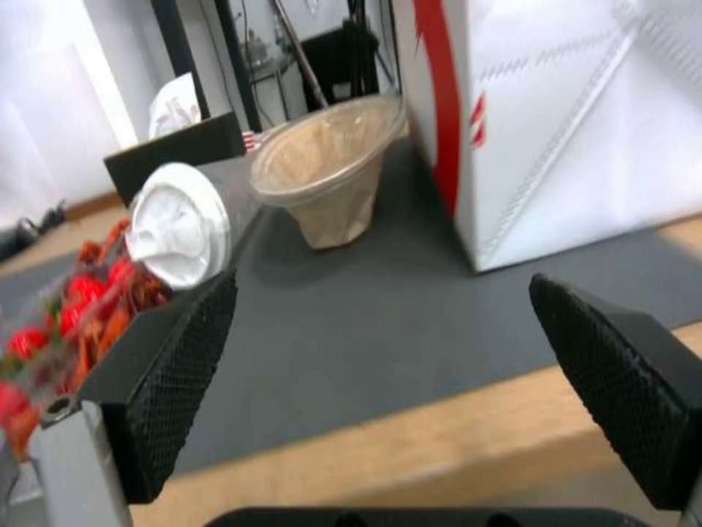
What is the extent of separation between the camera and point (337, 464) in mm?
171

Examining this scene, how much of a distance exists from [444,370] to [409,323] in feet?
0.13

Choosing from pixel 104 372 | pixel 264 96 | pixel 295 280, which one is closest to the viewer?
pixel 104 372

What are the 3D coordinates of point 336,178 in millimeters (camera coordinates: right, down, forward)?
(-12, -46, 256)

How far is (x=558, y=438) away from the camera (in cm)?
14.8

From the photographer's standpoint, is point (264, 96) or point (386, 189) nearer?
point (386, 189)

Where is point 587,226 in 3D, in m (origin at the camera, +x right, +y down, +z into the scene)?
(0.150, -0.018, 0.227)

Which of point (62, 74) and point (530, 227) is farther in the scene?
point (62, 74)

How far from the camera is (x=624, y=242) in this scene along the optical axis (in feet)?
0.73

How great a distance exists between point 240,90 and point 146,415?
1.31 meters

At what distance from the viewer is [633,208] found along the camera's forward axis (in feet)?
0.73

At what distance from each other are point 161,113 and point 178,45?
20.6cm

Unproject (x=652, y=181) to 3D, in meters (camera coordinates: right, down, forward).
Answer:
(0.185, -0.038, 0.218)

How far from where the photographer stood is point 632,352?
7.9 cm

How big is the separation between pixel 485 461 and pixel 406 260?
5.69 inches

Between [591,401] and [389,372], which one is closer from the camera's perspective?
[591,401]

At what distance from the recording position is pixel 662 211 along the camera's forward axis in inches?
8.80

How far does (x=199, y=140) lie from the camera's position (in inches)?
25.83

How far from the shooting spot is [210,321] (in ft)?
0.33

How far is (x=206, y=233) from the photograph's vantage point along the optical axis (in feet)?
1.03

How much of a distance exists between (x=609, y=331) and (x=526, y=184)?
0.479 ft

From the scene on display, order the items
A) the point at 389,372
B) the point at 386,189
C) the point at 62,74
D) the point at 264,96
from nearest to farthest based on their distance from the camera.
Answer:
the point at 389,372 → the point at 386,189 → the point at 62,74 → the point at 264,96

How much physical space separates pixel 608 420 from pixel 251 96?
4.577ft
